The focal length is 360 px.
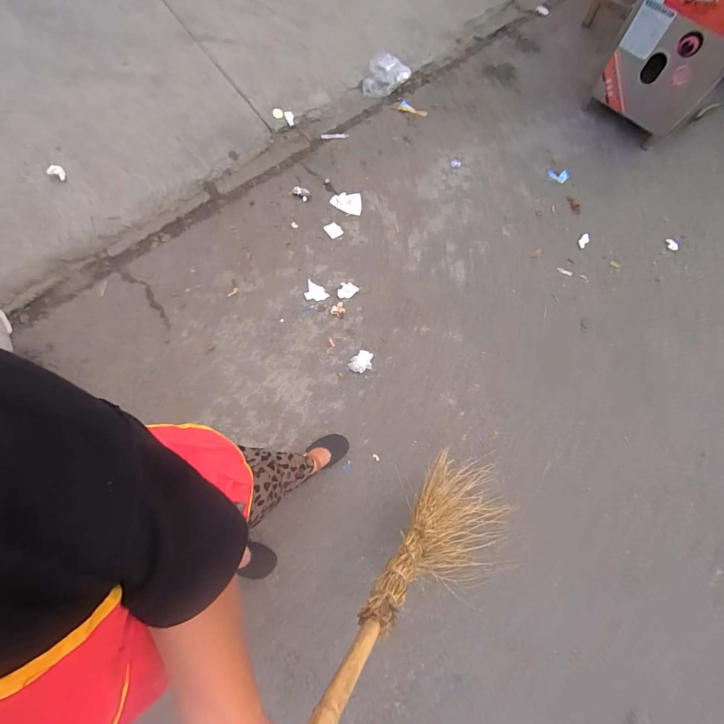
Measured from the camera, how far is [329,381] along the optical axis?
1.289m

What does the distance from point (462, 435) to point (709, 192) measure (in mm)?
1594

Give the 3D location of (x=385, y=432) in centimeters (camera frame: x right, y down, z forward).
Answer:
(7.8, 23.9, 122.6)

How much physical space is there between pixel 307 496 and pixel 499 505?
0.597 metres

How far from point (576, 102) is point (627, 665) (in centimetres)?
225.3

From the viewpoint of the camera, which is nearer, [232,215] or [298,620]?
[298,620]

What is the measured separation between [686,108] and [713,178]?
0.324m

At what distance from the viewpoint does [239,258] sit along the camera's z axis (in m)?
1.508

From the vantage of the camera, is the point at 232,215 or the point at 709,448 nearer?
the point at 709,448

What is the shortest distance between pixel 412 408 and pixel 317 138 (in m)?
1.357

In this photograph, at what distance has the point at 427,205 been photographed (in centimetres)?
155.4

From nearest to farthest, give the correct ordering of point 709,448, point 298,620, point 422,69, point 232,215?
point 298,620
point 709,448
point 232,215
point 422,69

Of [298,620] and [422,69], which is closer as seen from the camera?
[298,620]

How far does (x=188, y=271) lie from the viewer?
1.476 m

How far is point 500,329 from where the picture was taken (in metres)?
1.373

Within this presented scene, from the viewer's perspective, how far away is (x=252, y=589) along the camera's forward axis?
1.055m

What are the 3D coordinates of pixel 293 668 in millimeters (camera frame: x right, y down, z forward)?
(-190, 850, 1009)

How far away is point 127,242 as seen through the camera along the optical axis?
1.497m

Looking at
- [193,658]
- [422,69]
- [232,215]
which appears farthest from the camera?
[422,69]

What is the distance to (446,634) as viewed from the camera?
1.016 m

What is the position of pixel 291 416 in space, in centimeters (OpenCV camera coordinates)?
(-24.3, 18.8, 124.7)

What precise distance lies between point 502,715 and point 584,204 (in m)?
1.828

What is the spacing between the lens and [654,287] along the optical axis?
4.671ft
